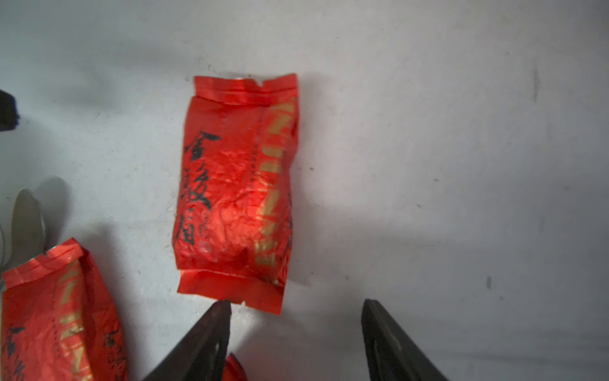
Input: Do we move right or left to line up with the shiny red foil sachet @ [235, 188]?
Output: left
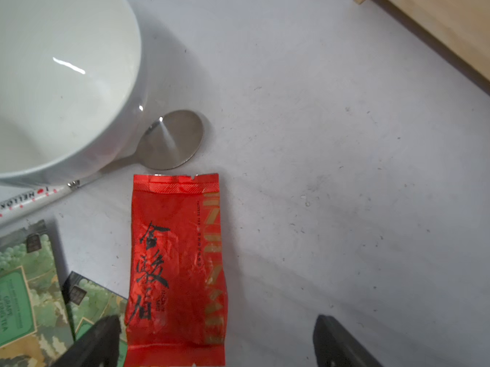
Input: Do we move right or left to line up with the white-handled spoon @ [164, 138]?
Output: left
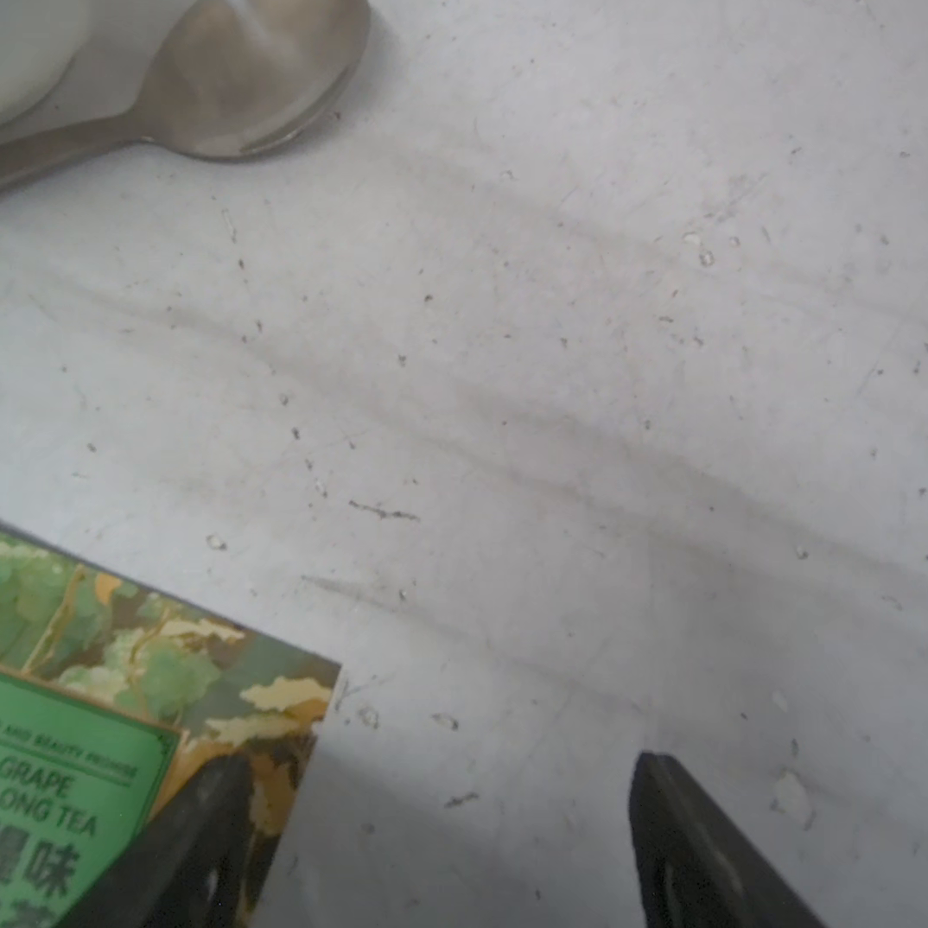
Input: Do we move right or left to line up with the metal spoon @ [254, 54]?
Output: left
